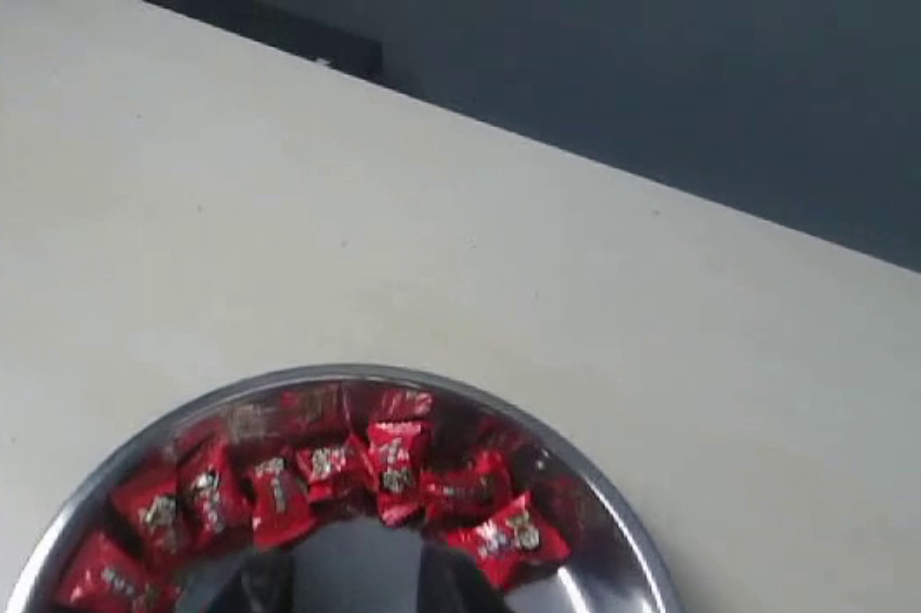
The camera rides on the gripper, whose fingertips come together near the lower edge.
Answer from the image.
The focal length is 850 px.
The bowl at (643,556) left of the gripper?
no
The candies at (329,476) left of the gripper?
yes
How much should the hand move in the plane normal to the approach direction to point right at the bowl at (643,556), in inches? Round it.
4 inches right; 4 inches down
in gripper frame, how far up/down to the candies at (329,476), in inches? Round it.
4 inches down
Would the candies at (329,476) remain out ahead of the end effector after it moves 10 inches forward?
no
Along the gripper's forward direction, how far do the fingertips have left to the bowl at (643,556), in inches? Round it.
~6 inches
